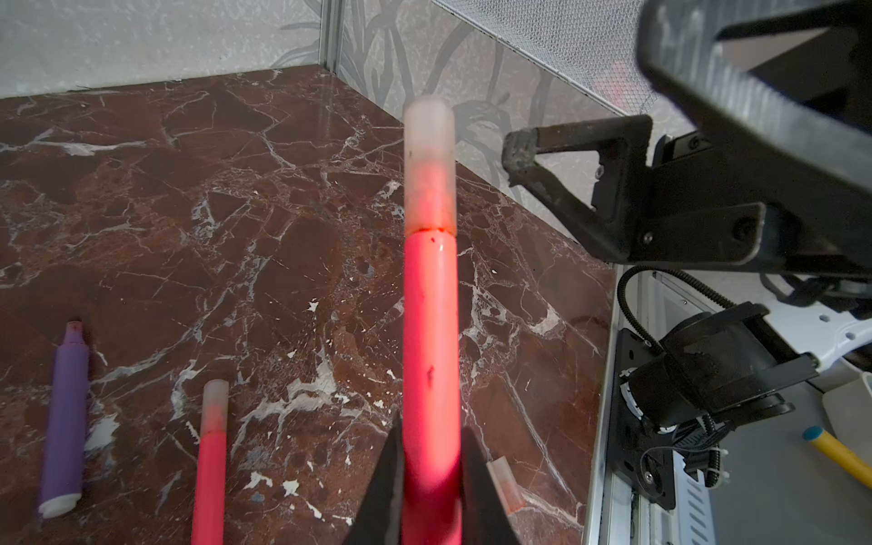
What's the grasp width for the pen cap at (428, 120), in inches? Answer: Just about 0.6 in.
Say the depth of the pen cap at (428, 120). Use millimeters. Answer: Somewhere near 85 mm.
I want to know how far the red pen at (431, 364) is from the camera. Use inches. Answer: Around 3.0 in.
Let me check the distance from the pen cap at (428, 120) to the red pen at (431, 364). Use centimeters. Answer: Looks like 6.2 cm.
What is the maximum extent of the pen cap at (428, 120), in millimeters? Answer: It's 36 mm long.
